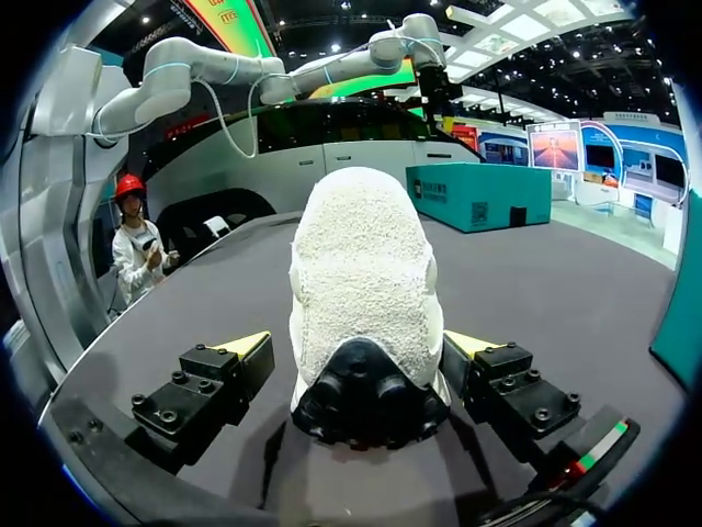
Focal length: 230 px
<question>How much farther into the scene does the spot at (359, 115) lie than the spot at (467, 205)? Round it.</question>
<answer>Depth difference is 1.93 metres.</answer>
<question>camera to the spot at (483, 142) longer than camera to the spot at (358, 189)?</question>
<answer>yes</answer>
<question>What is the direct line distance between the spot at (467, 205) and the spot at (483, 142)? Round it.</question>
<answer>Looks like 6.84 metres.</answer>
